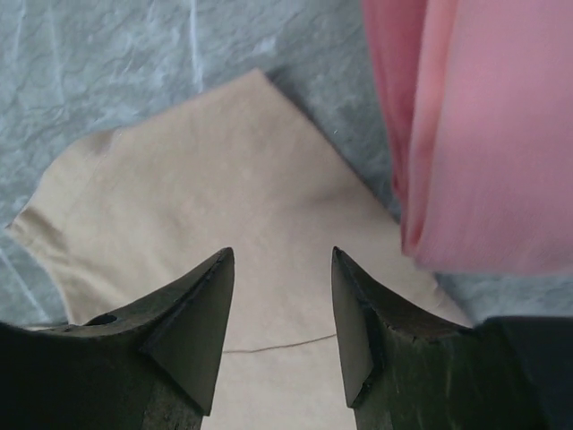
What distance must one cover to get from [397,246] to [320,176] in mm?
52

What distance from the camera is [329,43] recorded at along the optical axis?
0.154 metres

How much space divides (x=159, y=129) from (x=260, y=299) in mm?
107

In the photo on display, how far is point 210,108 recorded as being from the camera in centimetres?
17.2

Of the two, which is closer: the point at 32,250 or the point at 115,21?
the point at 115,21

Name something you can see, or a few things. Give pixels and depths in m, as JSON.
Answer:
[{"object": "tan cloth", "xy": [206, 188], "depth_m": 0.185}, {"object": "folded pink t-shirt", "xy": [483, 134], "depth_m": 0.088}]

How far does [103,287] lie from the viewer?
21.8 cm

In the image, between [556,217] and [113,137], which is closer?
[556,217]

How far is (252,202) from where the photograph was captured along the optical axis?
18.3cm

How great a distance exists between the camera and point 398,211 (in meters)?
0.172

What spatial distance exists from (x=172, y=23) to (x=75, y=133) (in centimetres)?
8.0

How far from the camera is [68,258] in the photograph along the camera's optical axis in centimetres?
21.5

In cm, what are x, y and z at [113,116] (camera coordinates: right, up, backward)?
(-9.4, 5.0, -18.2)

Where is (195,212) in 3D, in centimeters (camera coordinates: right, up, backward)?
(-5.3, 0.0, -19.1)

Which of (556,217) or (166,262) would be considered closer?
(556,217)

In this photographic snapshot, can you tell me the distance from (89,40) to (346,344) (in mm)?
183

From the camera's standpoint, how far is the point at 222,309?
0.125 m

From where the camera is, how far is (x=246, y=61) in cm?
16.2
